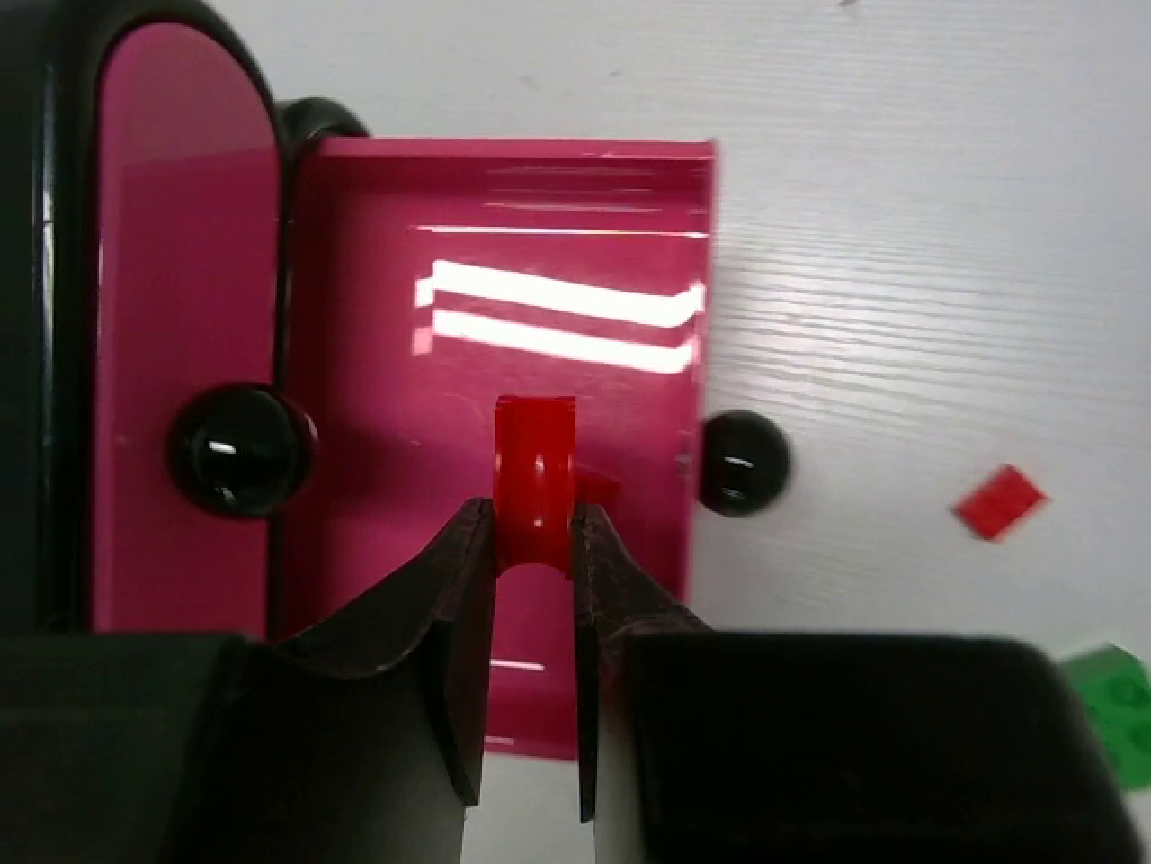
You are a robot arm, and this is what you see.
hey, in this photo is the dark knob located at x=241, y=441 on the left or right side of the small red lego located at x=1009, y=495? left
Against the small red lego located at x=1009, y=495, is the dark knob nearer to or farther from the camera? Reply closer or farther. closer
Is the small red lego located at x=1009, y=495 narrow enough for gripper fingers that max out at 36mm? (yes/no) yes
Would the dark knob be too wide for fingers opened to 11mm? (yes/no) yes
